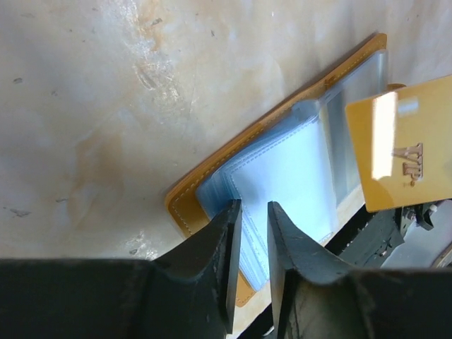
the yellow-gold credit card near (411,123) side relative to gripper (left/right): right
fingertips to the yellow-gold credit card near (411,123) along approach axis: 1.1 in
